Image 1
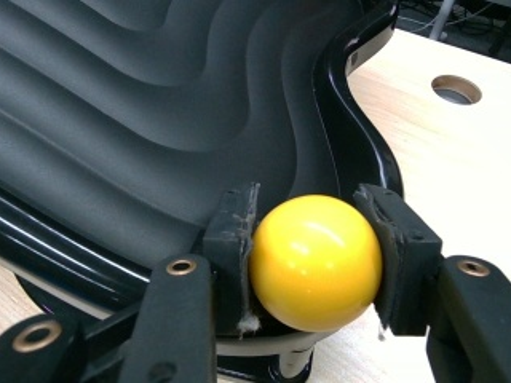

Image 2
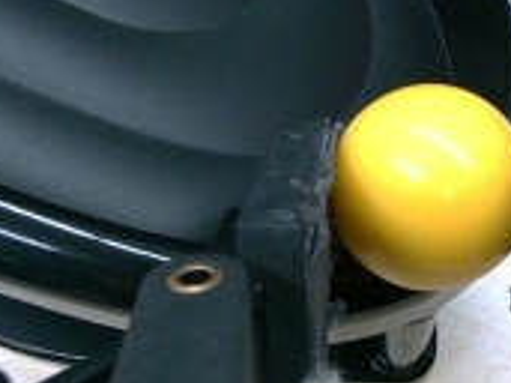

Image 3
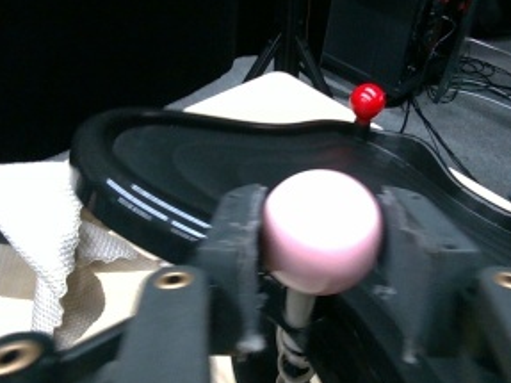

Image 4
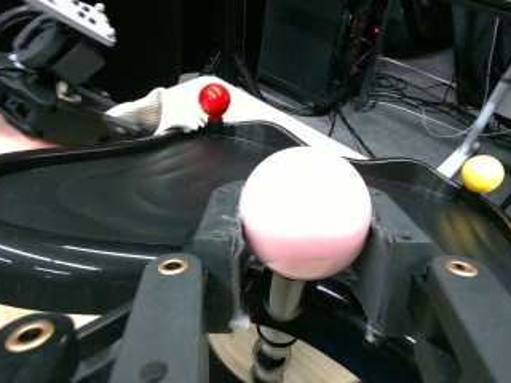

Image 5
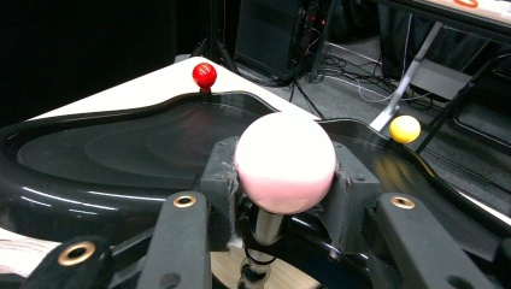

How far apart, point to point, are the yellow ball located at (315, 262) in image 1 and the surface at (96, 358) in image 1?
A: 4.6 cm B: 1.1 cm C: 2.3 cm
A
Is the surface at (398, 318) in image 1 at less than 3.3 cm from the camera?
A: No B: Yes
A
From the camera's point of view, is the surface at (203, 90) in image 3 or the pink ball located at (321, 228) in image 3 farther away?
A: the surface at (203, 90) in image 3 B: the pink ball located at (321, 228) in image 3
A
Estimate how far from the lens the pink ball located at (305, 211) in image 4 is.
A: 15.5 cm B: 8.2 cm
B
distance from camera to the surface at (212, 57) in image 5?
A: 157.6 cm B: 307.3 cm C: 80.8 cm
A
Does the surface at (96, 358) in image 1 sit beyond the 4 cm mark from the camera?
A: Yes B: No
A
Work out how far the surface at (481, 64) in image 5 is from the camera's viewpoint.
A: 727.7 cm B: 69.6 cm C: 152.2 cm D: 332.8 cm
C
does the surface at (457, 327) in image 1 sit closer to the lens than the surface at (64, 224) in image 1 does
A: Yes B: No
A
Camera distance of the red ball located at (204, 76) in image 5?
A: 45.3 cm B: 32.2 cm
B
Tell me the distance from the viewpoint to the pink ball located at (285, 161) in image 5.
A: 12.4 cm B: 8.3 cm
B
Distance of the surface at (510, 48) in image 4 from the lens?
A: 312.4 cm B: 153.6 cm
B
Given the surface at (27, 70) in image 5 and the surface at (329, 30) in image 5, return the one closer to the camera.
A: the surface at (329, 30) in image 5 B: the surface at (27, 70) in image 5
B
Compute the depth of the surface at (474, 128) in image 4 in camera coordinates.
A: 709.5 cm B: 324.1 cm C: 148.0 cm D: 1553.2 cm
C
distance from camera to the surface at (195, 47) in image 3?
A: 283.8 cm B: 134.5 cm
B
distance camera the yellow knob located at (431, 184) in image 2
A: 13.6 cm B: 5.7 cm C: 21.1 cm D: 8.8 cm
D
